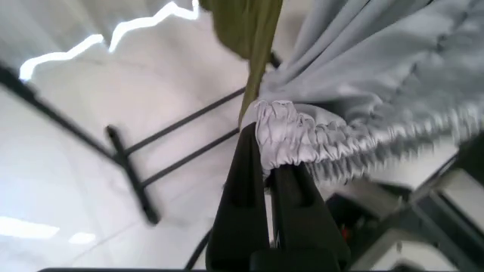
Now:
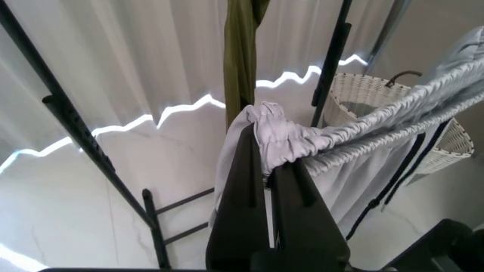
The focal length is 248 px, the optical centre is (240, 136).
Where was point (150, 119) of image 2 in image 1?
[99, 40]
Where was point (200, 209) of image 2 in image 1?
[183, 140]
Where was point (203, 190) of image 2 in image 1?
[182, 119]
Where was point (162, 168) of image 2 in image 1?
[125, 99]
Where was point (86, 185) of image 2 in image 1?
[31, 131]
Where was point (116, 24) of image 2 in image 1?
out of view
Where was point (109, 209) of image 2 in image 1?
[67, 155]
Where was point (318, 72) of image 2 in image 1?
out of view
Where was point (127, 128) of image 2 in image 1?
[71, 56]
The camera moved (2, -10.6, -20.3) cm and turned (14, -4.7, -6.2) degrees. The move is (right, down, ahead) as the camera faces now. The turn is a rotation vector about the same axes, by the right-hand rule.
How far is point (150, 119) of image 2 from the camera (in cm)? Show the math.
Same point in image 1: (99, 40)
Lens distortion: small
With the camera's turn undone = (99, 40) rotated by (-14, 4.7, 6.2) degrees = (140, 95)
Disparity in y = 95 − 119 = -24 px
Pixels from centre = 95 − 136 = -41 px
Depth = (focal length × move down − pixels from centre × move ahead) / disparity = (248 × (-10.6) − (-41) × (-20.3)) / (-24) = (-2628.8 − 832.3) / (-24) = -3461.1 / (-24) = 144.2 cm
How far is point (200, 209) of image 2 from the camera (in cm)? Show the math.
Same point in image 1: (183, 140)
Lens distortion: small
With the camera's turn undone = (183, 140) rotated by (-14, 4.7, 6.2) degrees = (199, 196)
Disparity in y = 196 − 209 = -13 px
Pixels from centre = 196 − 136 = 60 px
Depth = (focal length × move down − pixels from centre × move ahead) / disparity = (248 × (-10.6) − 60 × (-20.3)) / (-13) = (-2628.8 − (-1218)) / (-13) = -1410.8 / (-13) = 108.5 cm
